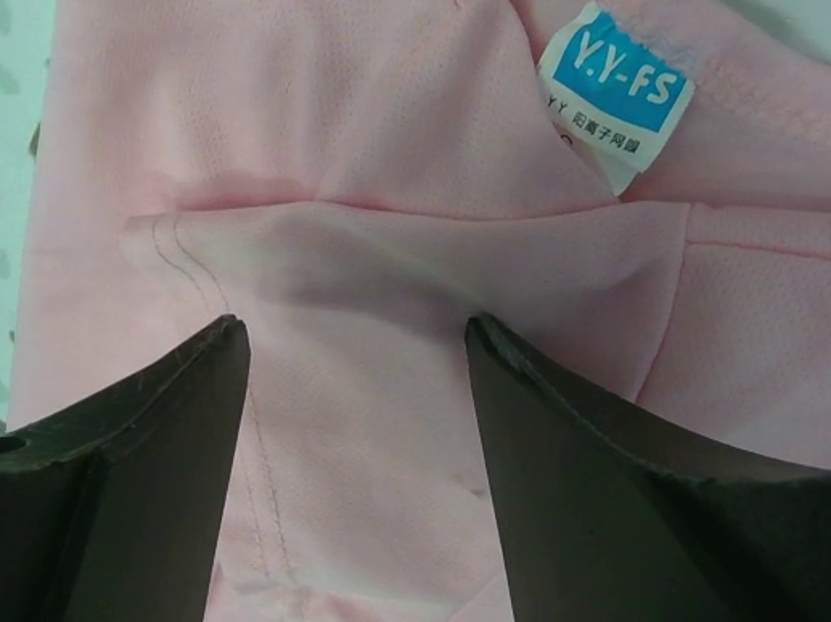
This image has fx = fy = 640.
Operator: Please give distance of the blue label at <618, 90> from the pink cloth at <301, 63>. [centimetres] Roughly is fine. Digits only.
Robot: 6
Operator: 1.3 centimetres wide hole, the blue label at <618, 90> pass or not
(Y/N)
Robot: N
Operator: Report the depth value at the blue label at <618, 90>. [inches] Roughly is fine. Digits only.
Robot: 4
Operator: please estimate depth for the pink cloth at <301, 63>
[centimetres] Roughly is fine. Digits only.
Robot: 13
